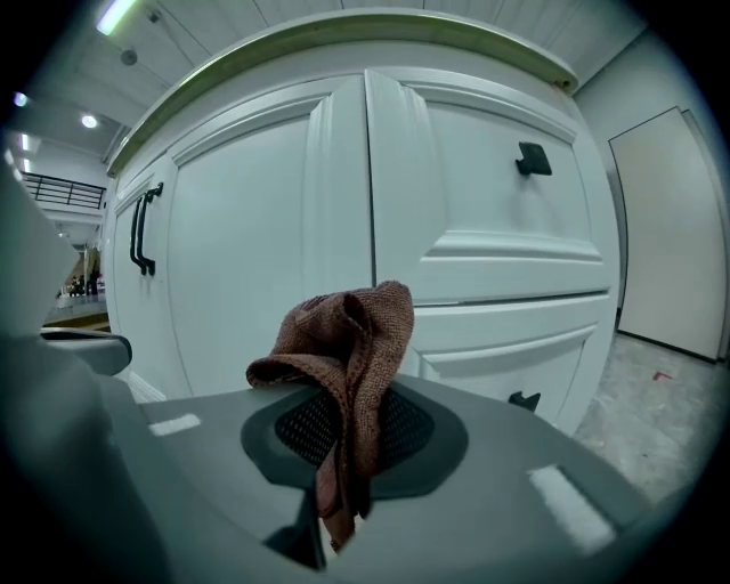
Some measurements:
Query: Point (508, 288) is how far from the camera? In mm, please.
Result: About 107 millimetres.
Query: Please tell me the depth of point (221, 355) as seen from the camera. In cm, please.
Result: About 13.6 centimetres.
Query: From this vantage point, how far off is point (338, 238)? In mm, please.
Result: About 117 millimetres.
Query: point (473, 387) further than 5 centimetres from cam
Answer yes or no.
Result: Yes.
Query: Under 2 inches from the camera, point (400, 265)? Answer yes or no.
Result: No.
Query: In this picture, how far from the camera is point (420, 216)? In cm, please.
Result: About 11.0 centimetres.
